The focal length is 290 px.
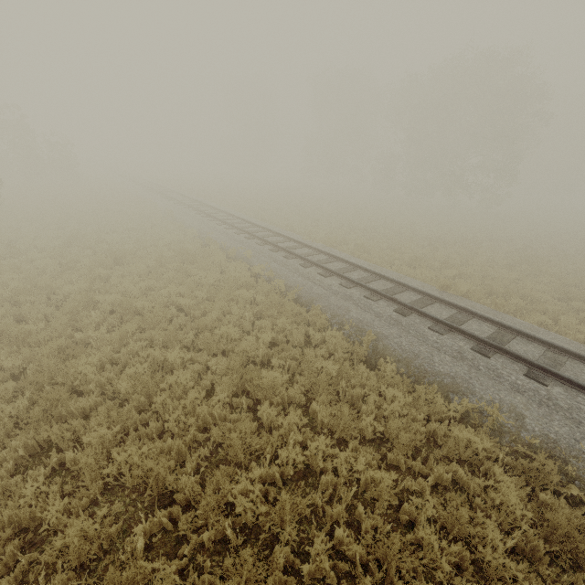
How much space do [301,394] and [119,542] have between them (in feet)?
12.4

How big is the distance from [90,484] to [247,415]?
2.67m

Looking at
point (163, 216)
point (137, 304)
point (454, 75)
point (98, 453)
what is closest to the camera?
point (98, 453)

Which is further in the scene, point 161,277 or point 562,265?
point 562,265

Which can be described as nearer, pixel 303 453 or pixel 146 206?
pixel 303 453

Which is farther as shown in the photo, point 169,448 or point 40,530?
point 169,448

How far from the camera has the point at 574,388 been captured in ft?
21.7

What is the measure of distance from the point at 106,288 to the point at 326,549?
10.0m

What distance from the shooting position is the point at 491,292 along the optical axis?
12.6 meters

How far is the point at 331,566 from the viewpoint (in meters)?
3.92

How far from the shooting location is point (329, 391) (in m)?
6.52

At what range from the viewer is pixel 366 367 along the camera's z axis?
25.8 ft

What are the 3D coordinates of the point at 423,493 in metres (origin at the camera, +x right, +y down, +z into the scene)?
(2.22, 3.40, 4.95)

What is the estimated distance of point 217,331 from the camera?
7.96 metres

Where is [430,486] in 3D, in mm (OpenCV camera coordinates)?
(2339, 3302, 4973)

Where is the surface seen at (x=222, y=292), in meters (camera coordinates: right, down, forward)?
(-2.45, -0.02, 10.27)

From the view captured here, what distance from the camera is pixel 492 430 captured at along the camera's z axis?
19.7 feet

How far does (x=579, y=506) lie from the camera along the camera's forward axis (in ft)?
16.0

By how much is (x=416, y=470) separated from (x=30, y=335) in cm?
928

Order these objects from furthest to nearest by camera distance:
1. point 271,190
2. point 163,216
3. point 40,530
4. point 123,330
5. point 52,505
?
point 271,190 > point 163,216 > point 123,330 > point 52,505 > point 40,530

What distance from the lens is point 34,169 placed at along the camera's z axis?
1172 inches
